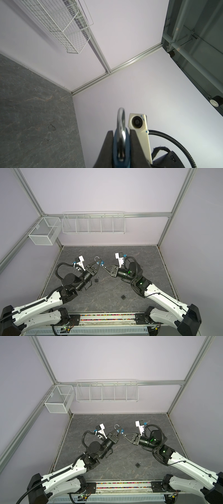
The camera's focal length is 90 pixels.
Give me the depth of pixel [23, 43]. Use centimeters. Roughly 49.1 cm
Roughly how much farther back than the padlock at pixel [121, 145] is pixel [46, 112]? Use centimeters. Roughly 46.4 cm
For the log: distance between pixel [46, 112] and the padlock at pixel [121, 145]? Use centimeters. Roughly 58.9 cm
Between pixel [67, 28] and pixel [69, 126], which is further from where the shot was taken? Pixel [69, 126]
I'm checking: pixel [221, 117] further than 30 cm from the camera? Yes
